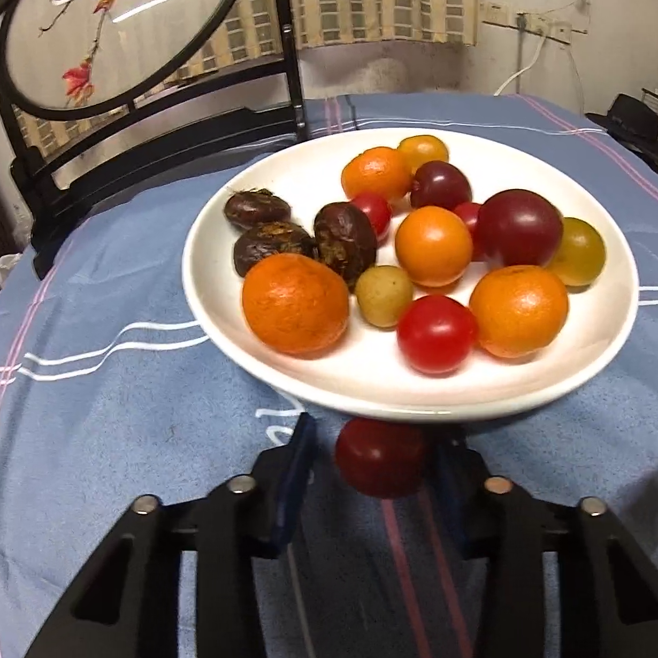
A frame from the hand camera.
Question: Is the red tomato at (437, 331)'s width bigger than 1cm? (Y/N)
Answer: Y

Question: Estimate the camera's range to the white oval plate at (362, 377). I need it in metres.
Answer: approx. 0.131m

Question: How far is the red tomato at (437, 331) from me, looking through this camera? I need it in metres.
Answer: approx. 0.115m

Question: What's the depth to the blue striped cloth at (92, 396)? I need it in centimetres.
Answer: approx. 13.6cm

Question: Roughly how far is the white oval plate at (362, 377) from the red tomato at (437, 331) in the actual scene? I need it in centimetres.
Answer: approx. 3.6cm

